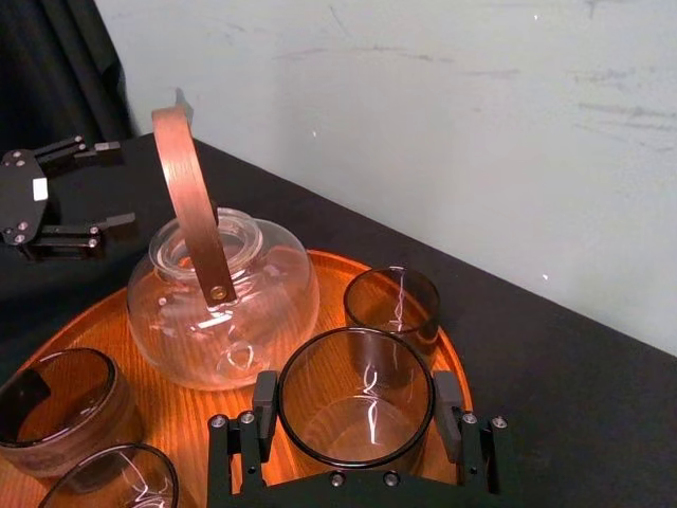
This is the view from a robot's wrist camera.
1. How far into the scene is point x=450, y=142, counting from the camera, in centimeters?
roughly 37.0 cm
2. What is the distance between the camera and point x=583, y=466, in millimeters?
roughly 246 mm
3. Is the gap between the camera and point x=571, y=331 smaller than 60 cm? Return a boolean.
true
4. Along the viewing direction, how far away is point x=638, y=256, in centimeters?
roughly 30.0 cm
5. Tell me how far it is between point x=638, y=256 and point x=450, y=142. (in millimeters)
roughly 172 mm
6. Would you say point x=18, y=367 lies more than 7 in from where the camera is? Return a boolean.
true
